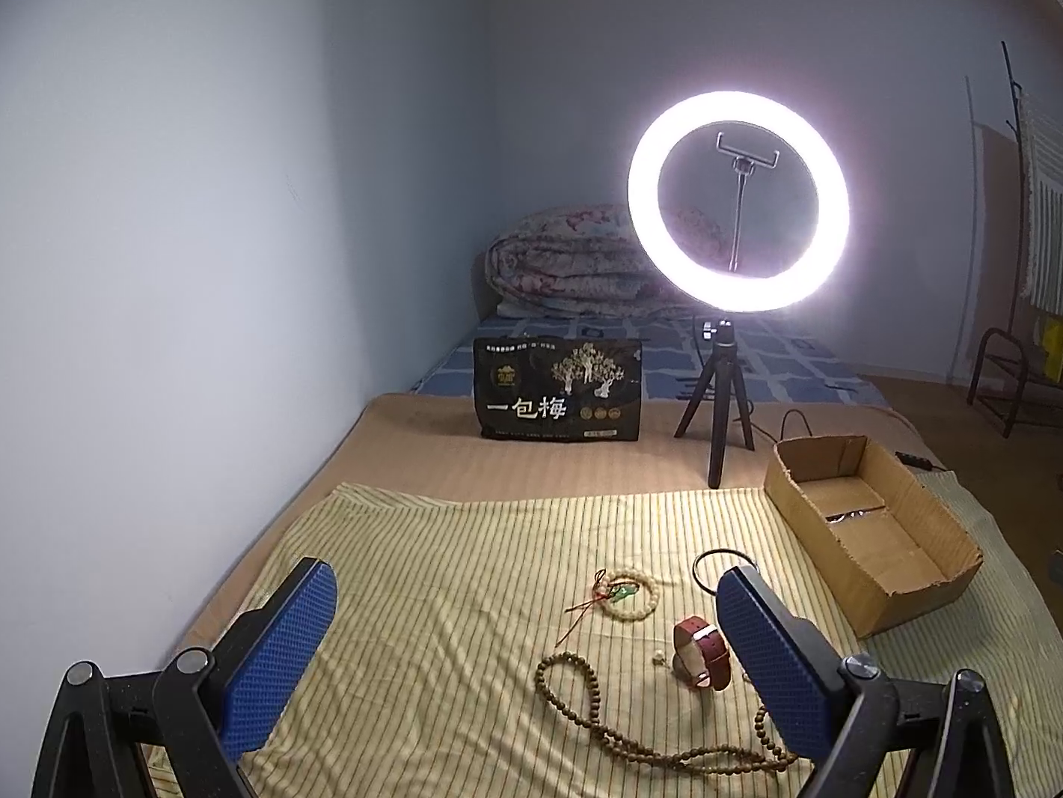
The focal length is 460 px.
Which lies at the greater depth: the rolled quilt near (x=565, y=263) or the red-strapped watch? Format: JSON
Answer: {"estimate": "rolled quilt"}
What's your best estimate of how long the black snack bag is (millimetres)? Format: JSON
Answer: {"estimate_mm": 240}
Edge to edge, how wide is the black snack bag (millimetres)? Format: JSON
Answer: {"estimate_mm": 148}
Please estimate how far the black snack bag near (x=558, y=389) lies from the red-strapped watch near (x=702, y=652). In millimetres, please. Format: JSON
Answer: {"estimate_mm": 424}
